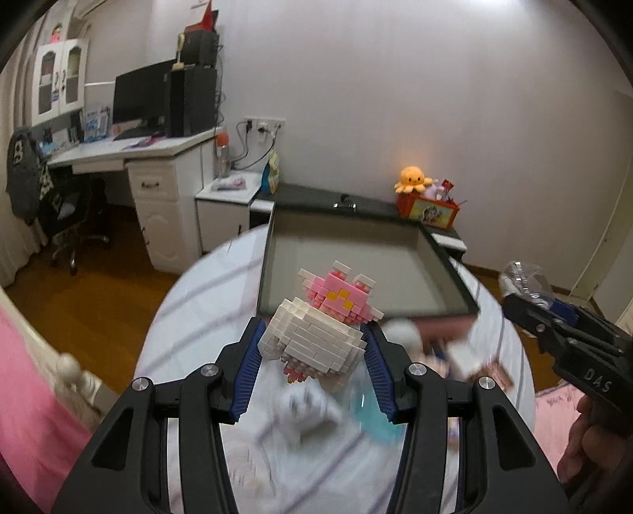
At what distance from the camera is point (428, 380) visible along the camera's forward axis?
2.59 inches

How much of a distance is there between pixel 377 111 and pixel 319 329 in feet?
4.47

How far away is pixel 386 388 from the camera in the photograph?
0.07m

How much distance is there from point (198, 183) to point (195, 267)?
3.162 ft

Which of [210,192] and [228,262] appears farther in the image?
[210,192]

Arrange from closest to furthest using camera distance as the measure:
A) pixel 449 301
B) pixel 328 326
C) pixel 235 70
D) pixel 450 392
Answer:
pixel 450 392 → pixel 328 326 → pixel 449 301 → pixel 235 70

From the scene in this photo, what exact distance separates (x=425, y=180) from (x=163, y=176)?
1.30m

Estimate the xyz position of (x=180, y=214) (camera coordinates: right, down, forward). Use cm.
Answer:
(-61.1, -21.4, 101.2)

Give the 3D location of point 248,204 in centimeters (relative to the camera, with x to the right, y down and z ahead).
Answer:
(-29.8, -26.7, 112.3)

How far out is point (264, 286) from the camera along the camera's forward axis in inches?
10.41

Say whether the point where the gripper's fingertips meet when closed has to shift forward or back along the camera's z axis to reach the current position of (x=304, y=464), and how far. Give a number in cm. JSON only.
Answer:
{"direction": "forward", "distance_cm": 2.7}

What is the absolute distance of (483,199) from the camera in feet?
4.32

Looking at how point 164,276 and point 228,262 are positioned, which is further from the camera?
point 164,276

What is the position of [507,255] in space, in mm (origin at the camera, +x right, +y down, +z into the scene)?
(1634, -42, 1536)

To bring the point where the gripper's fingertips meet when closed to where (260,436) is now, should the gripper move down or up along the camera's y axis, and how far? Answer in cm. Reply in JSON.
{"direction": "down", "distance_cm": 12.3}

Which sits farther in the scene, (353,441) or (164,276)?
(164,276)

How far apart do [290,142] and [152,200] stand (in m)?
0.81

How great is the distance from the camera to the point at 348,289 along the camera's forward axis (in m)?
0.11

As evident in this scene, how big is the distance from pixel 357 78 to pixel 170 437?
57.61 inches

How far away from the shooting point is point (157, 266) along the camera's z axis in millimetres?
1236

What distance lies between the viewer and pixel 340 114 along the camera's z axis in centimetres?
115.0

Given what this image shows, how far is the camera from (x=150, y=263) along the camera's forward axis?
4.191 feet

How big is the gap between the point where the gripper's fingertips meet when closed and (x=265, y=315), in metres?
0.11

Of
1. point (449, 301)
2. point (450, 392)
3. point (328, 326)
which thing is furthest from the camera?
point (449, 301)

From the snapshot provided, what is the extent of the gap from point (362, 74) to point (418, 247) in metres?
1.11

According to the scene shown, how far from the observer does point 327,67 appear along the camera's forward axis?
986 mm

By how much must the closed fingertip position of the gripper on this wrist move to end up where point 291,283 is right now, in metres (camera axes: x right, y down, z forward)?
(-0.026, -0.002, 0.204)
